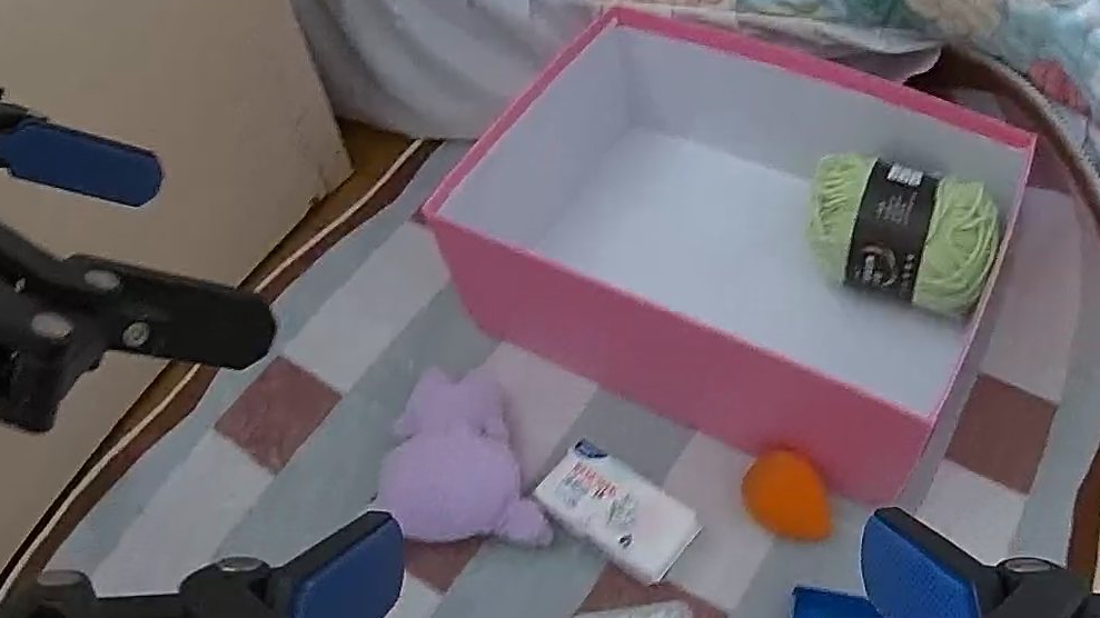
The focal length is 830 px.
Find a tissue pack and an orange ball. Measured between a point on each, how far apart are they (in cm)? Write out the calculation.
Tissue pack: at (618, 508), depth ≈ 41.5 cm
Orange ball: at (785, 491), depth ≈ 40.4 cm
Offset in the image plane ≈ 8.4 cm
Depth offset = 41.5 - 40.4 = 1.1 cm
Total distance = √(offset in the image plane² + depth offset²) = √(8.4² + 1.1²) = 8.5 cm
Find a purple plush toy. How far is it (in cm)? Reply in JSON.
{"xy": [449, 459], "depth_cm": 41.8}
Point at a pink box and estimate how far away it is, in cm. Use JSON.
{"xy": [667, 342], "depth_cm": 39.5}
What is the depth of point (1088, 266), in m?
0.44
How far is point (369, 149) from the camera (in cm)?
63.0
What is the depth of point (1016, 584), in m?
0.09
